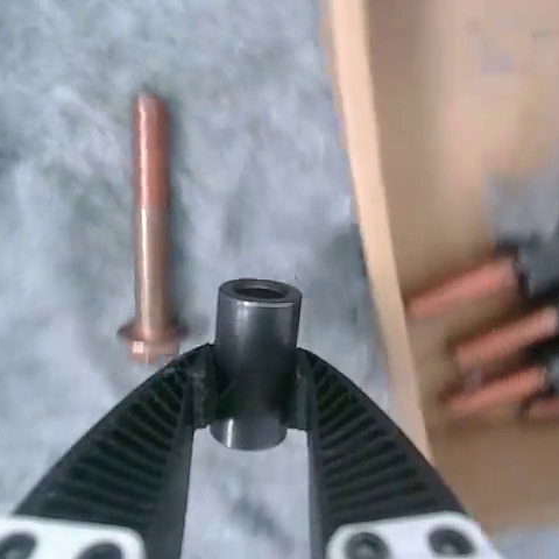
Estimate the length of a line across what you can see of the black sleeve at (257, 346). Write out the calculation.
Physical size ≈ 3.8 cm
Edges: (257, 280), (257, 450)
Apparent size = 450 − 280 = 170 px
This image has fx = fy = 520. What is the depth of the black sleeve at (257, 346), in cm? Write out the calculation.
Distance from the camera = focal length × physical size ÷ apparent size = 520 × 3.8 ÷ 170 = 11.6 cm
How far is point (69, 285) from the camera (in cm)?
15.4
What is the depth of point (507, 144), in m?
0.143
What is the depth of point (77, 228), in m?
0.149
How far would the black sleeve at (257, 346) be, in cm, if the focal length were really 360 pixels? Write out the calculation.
Distance from the camera = focal length × physical size ÷ apparent size = 360 × 3.8 ÷ 170 = 8.0 cm
